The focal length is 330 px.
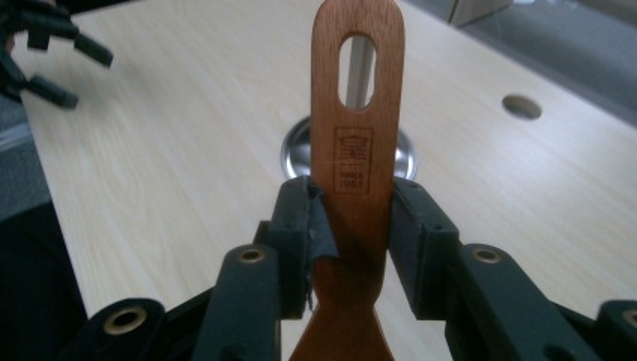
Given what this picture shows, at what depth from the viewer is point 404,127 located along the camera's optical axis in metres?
0.394

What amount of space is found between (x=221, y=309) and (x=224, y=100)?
39.4cm

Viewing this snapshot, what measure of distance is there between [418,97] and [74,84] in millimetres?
452

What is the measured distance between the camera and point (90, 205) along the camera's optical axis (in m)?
0.319

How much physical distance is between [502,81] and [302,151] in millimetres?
308

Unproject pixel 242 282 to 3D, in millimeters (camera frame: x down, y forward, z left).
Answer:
(19, 62, 14)

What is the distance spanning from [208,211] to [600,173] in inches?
16.70

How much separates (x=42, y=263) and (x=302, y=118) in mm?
339

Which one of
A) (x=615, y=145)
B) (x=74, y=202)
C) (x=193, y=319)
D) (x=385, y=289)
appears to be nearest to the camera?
(x=193, y=319)

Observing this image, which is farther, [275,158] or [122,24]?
[122,24]

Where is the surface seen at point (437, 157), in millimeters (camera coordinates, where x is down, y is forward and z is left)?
(-26, 368, -135)

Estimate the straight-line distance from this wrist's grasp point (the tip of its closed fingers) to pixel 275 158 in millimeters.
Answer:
255

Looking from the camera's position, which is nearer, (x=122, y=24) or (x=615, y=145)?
(x=615, y=145)

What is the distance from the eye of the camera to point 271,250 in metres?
0.072

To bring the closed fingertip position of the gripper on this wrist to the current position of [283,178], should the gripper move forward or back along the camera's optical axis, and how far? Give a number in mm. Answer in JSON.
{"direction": "forward", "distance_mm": 232}

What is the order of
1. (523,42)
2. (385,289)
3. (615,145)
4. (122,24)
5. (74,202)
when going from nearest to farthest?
1. (385,289)
2. (74,202)
3. (615,145)
4. (122,24)
5. (523,42)

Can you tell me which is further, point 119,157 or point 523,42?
point 523,42

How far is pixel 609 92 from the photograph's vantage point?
60.45 inches

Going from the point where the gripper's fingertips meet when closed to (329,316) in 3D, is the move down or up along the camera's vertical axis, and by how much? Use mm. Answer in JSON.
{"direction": "down", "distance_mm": 35}

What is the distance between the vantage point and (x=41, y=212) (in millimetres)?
433

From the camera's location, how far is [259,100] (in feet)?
1.368

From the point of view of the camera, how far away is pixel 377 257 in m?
0.096

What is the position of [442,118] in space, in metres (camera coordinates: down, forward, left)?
(-0.077, 0.406, -0.155)

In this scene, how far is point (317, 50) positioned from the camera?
8.5 centimetres

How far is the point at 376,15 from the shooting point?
0.082 metres

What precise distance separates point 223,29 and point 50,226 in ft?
1.202

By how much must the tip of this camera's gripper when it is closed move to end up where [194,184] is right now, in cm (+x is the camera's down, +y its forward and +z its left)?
(-0.2, 22.5, 13.6)
